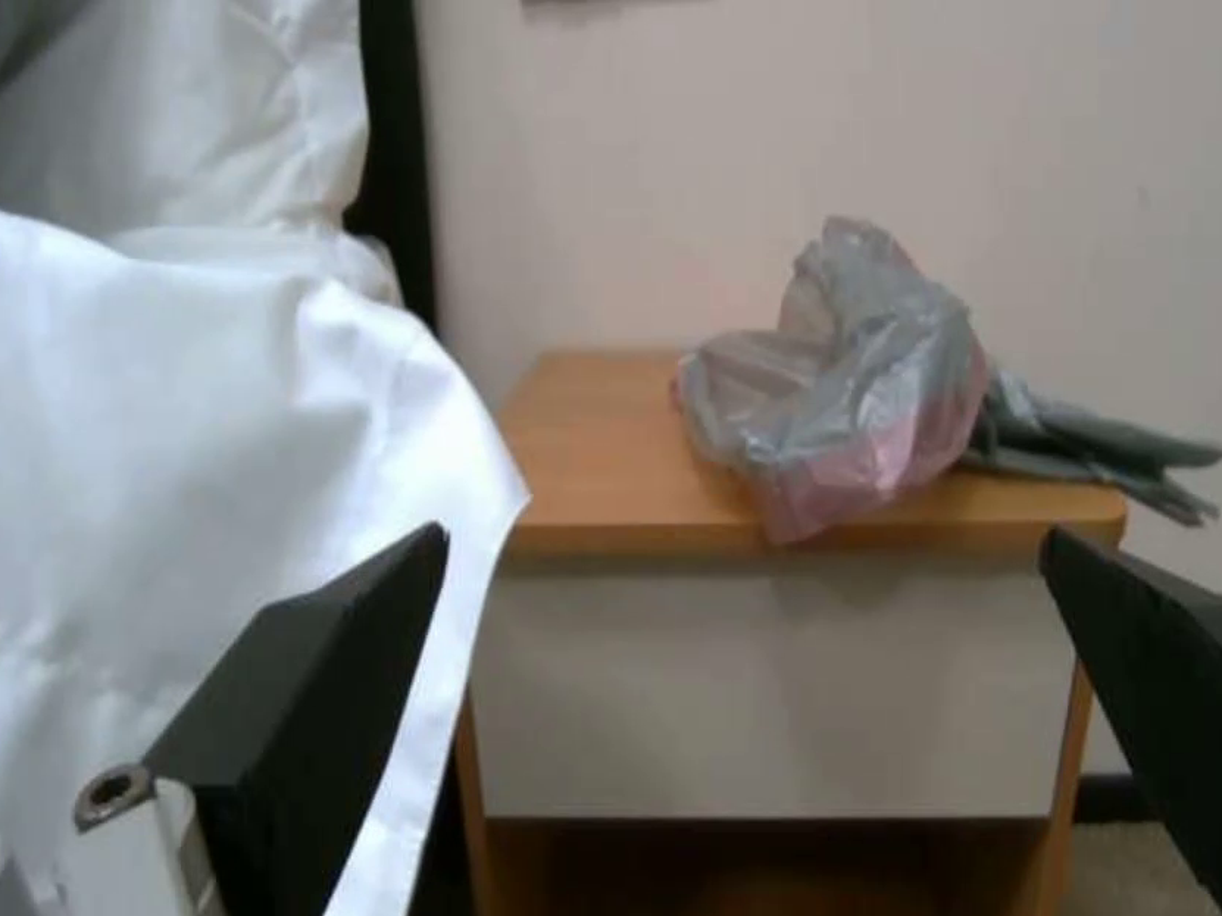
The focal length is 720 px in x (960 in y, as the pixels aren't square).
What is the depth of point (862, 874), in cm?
69.3
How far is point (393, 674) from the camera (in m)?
0.10
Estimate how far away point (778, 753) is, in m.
0.43
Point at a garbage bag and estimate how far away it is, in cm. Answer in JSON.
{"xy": [838, 409], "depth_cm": 31.9}
